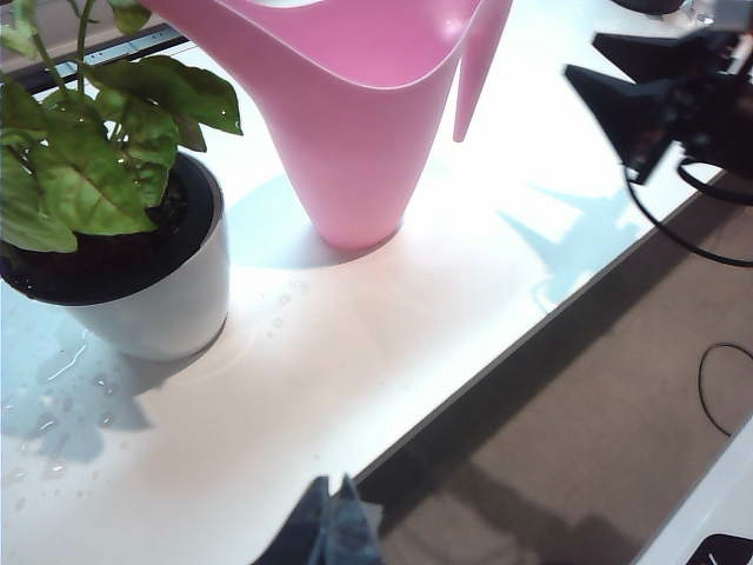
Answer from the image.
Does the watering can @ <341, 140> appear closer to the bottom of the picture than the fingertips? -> no
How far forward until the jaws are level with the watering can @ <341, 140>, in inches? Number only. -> 11.1
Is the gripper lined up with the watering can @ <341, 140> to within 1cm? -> no
